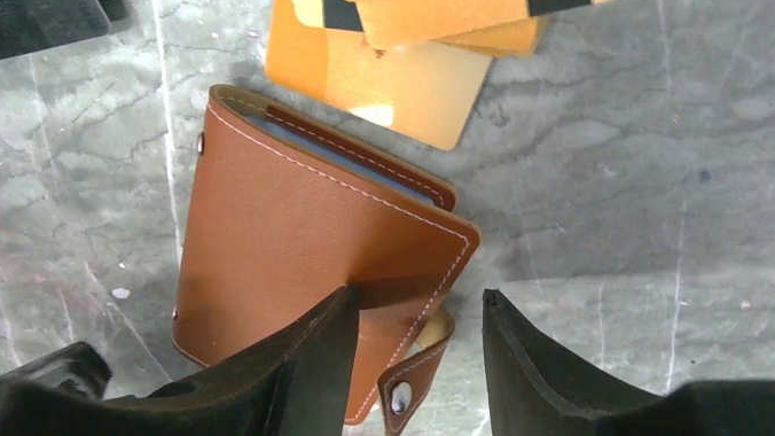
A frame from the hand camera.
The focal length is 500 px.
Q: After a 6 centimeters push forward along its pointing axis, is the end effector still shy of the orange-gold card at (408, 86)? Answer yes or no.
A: No
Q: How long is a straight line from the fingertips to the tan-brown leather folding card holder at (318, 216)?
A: 3.8 centimeters
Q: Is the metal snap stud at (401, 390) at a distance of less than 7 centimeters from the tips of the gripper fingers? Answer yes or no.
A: Yes
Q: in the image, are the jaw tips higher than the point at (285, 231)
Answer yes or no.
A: No
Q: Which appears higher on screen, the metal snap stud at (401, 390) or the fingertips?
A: The fingertips
